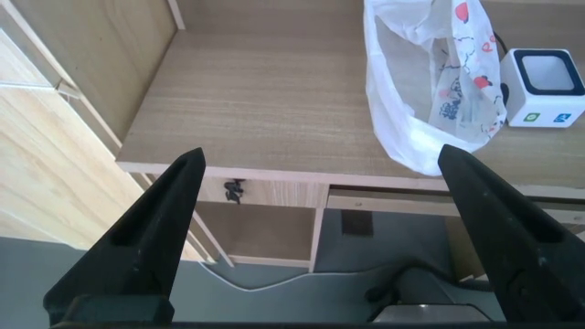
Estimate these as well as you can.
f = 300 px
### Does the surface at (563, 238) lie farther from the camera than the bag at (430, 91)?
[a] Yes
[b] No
b

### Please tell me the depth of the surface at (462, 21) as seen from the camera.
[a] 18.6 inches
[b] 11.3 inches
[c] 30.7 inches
a

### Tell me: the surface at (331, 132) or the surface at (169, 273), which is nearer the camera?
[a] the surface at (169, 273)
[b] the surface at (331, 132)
a

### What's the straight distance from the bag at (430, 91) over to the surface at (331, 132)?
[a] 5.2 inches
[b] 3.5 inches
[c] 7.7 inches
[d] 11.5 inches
c

